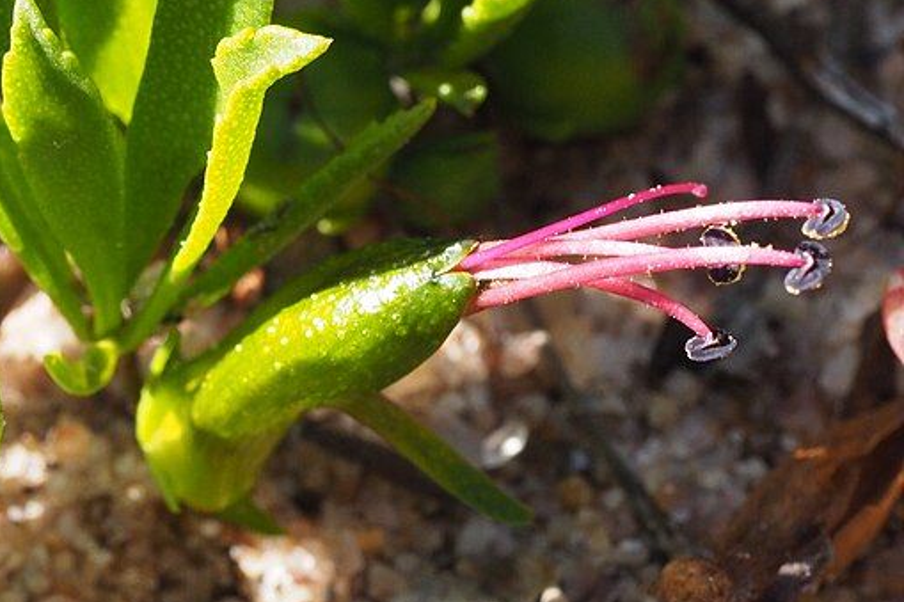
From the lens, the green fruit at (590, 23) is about 174 millimetres away.
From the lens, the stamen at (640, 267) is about 135 millimetres away.
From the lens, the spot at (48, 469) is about 170 millimetres away.
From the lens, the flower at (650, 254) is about 136 millimetres away.
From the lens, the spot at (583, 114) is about 179 millimetres away.
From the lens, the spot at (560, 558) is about 165 millimetres away.
